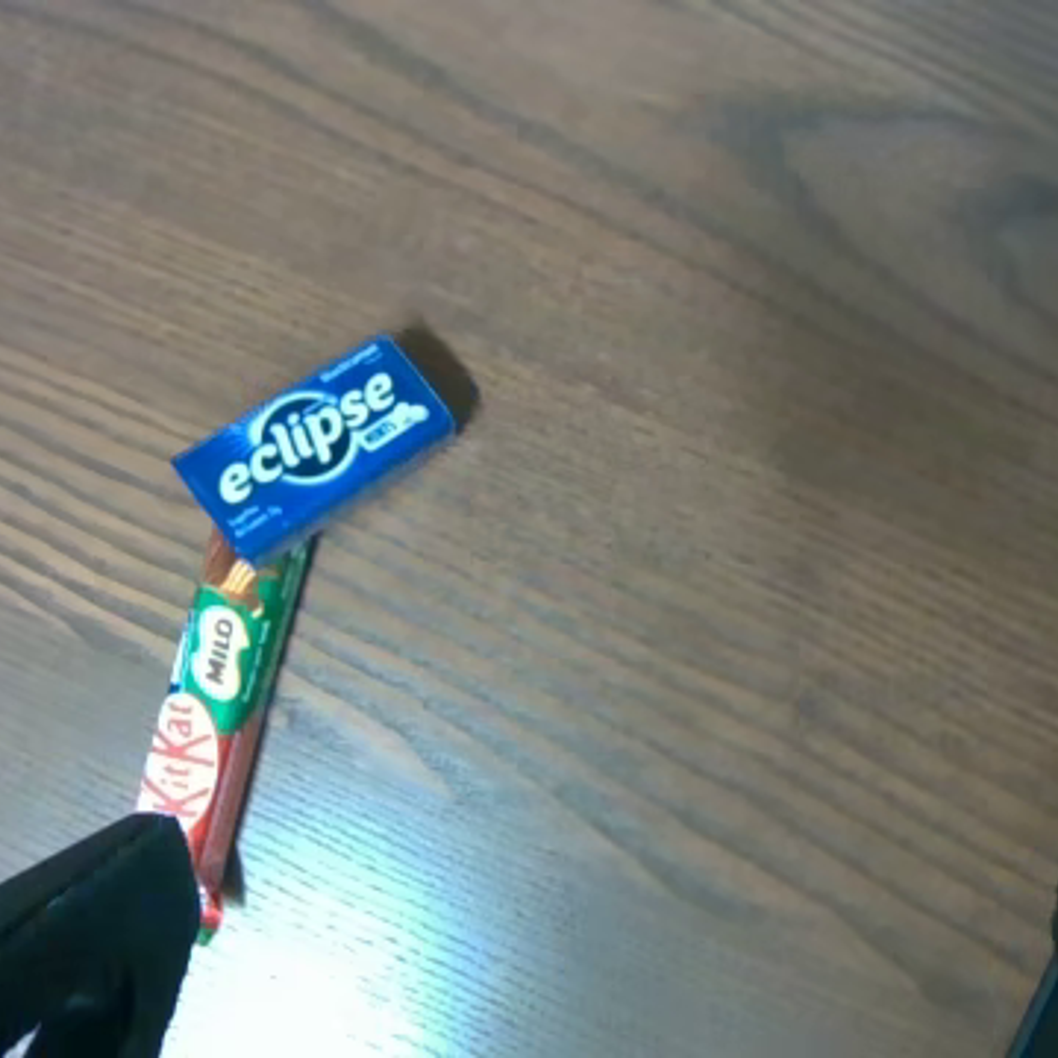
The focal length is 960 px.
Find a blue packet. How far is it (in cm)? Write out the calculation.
Location: (348, 427)
Edge pixels: (211, 515), (429, 382)
Apparent size = √((429 − 211)² + (515 − 382)²) = 255 px
Actual size ≈ 7.7 cm
Depth = focal length × actual size / apparent size = 960 × 7.7 / 255 = 29.0 cm
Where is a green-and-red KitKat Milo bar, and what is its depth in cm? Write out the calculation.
Location: (242, 606)
Edge pixels: (159, 717), (257, 740)
Apparent size = √((257 − 159)² + (740 − 717)²) = 101 px
Actual size ≈ 3.0 cm
Depth = focal length × actual size / apparent size = 960 × 3.0 / 101 = 28.5 cm
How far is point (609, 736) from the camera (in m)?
0.31
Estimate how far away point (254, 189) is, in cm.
33.7
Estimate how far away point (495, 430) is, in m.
0.33
